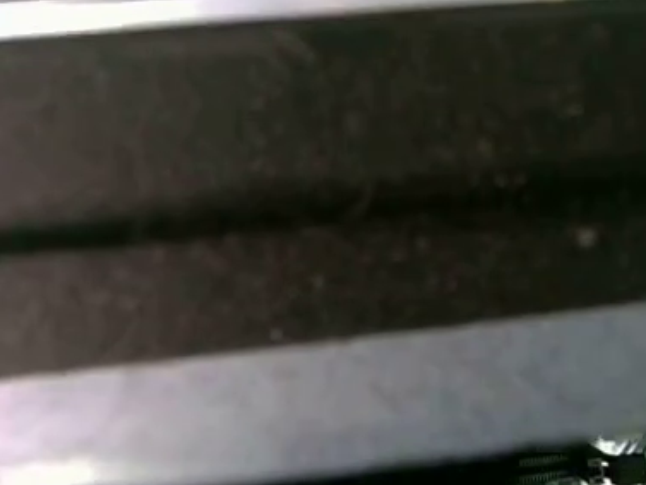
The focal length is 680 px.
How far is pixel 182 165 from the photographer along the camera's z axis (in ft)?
0.10

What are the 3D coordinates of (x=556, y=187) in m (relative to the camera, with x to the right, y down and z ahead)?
(0.010, -0.002, 0.028)

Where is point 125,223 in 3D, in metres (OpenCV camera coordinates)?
(-0.008, -0.001, 0.029)

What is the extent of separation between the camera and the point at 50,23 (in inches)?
8.31

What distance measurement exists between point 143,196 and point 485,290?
0.048 ft

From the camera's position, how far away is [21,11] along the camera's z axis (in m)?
0.21

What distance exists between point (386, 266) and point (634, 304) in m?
0.01

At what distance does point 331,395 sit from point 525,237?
0.41 inches

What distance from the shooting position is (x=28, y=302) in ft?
0.09

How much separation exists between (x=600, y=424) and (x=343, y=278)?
0.48 inches

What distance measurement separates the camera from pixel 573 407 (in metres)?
0.03

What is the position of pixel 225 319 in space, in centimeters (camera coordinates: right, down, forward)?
(-0.4, 0.3, 2.9)

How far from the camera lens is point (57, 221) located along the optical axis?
0.096 feet

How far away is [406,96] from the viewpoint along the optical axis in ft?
0.10

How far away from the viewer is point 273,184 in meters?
0.03

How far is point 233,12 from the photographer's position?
0.21 metres

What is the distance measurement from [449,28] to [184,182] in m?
0.01
